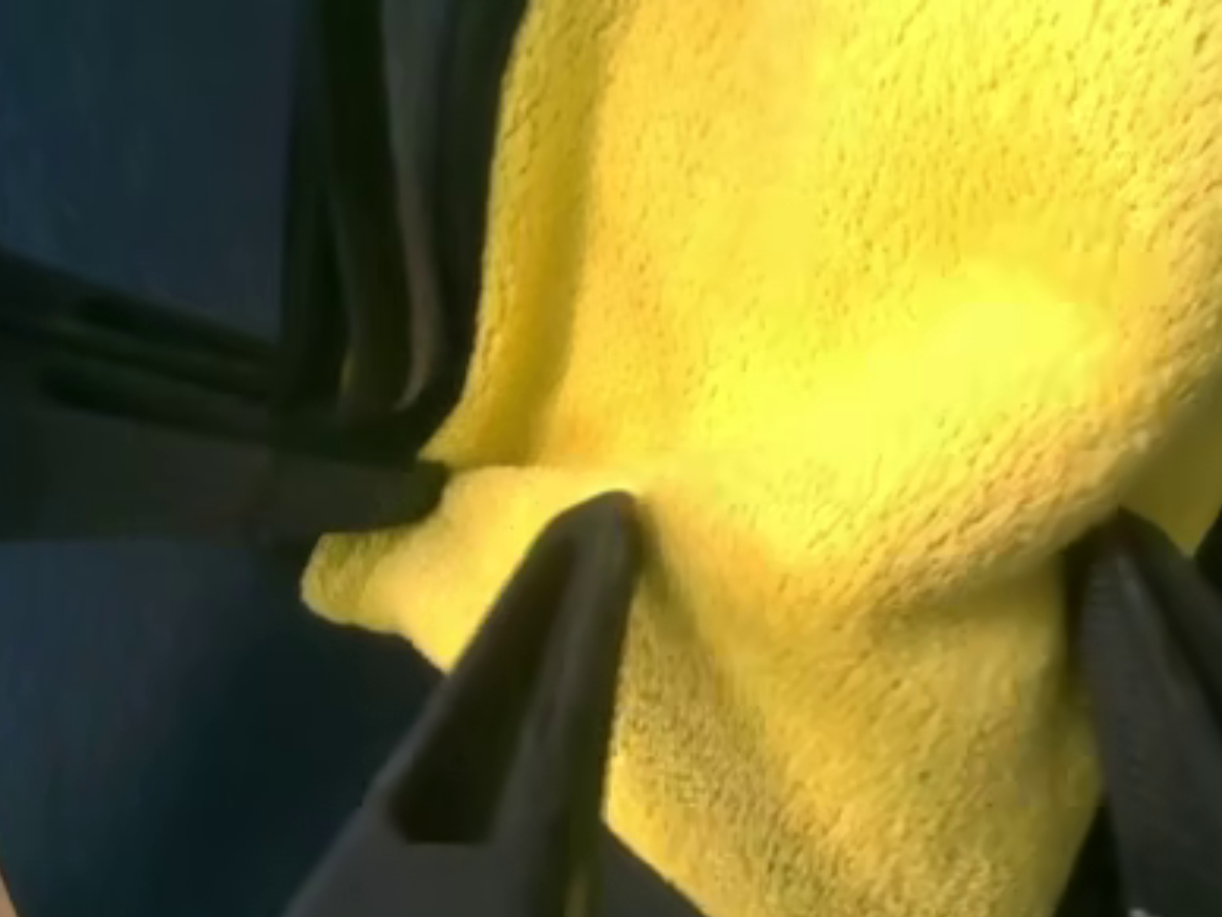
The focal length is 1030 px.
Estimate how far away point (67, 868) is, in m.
0.289
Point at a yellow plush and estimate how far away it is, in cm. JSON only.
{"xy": [924, 411], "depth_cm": 12.2}
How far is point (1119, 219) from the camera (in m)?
0.112
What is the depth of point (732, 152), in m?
0.152
